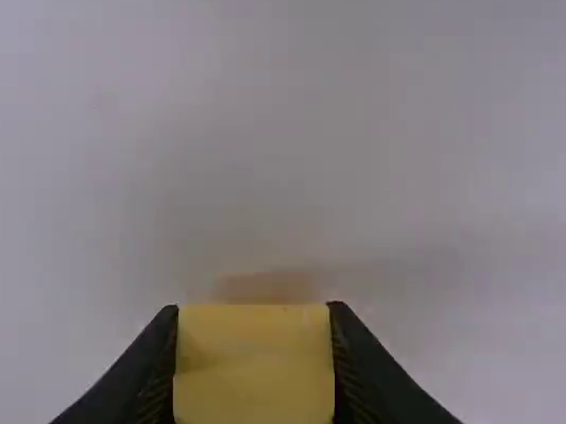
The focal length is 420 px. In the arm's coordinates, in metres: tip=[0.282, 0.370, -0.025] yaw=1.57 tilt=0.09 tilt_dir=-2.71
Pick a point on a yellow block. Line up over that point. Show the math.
Yellow block: pixel (252, 361)
Where the gripper would land: (258, 327)
Gap right in the picture ≈ -0.001 m
Gap up in the picture ≈ 0.003 m
Picture right, in the arm's axes = (cos(yaw), sin(yaw)) = (cos(1.57), sin(1.57)) = (0.001, 1.000)
Picture up, in the arm's axes = (-sin(yaw), cos(yaw)) = (-1.000, 0.001)
Move = gap right · picture right + gap up · picture up = -0.001 · (0.001, 1.000) + 0.003 · (-1.000, 0.001) = (-0.003, -0.001) m
Goal = tip + move = (0.282, 0.370) + (-0.003, -0.001) = (0.279, 0.369) m
Length of the move = √((-0.003)² + (-0.001)²) = 0.003 m
Lined up before moving (within 0.02 m)? 0.003 < 0.02, so yes
